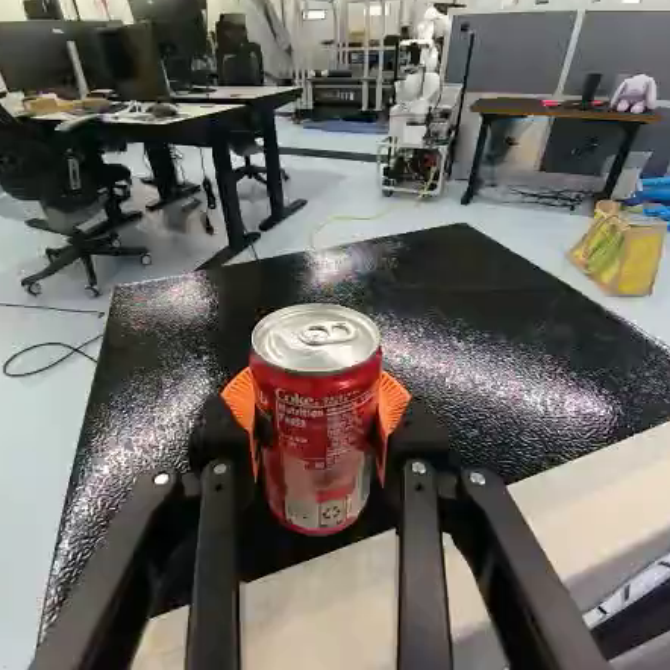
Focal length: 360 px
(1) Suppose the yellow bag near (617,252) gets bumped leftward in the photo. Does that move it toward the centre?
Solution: Yes.
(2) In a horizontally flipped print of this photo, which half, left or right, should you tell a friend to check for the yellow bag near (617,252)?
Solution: Left.
